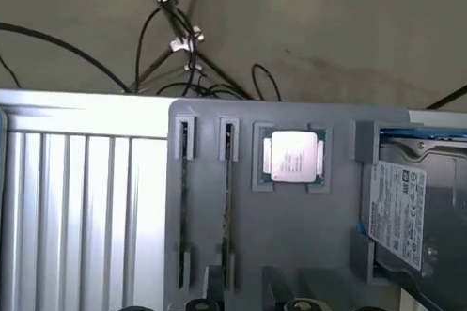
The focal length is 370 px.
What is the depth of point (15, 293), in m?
0.327
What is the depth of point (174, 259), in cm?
31.8
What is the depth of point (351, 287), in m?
0.319
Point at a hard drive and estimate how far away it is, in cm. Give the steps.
Pixel: (431, 220)
Opposite edges: (425, 305), (436, 141)
Span in pixels = sqrt((436 - 425)**2 + (305 - 141)**2) = 164 px
Actual span ~ 9.7 cm
Distance = focal length * actual span / span in pixels = 370 * 9.7 / 164 = 21.9 cm
